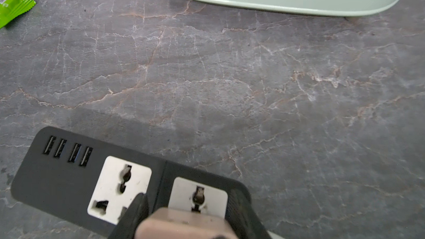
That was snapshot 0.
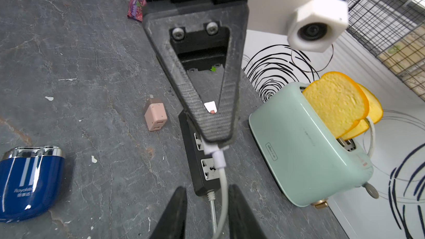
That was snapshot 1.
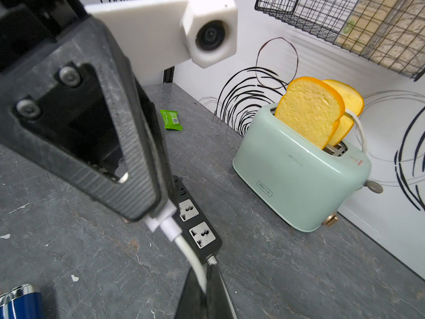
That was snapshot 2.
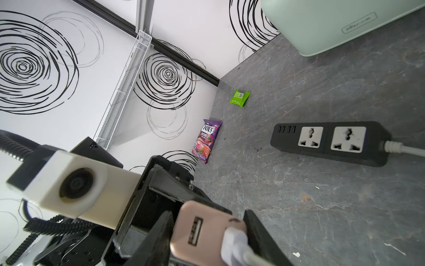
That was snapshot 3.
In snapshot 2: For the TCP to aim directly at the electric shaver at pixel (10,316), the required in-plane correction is 196 millimeters left and 125 millimeters down.
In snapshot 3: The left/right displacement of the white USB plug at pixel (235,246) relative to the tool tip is 12 millimeters right.
